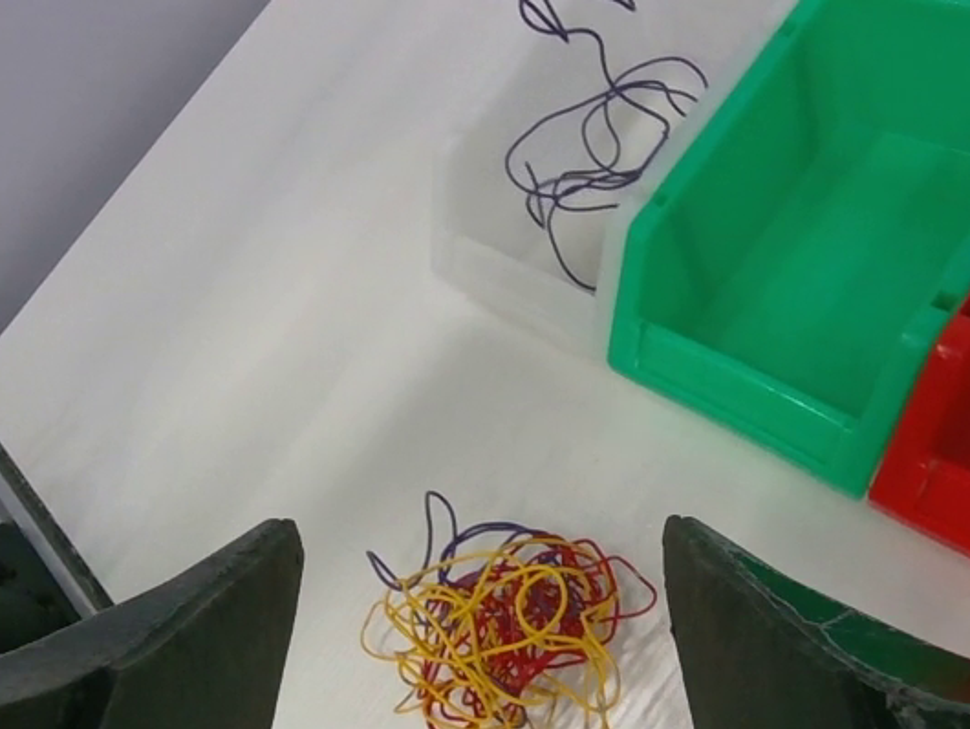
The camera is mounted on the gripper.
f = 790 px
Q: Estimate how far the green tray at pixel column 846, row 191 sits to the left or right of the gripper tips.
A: Something like 16.9 cm to the right.
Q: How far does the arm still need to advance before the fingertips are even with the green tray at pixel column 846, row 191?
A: Something like 24.0 cm.
